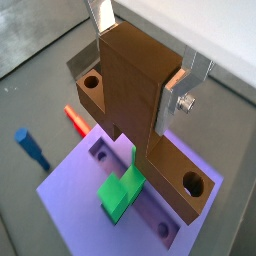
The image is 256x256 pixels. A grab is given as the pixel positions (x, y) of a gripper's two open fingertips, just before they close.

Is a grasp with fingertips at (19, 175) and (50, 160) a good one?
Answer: No

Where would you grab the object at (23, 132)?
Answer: [[19, 157], [40, 135]]

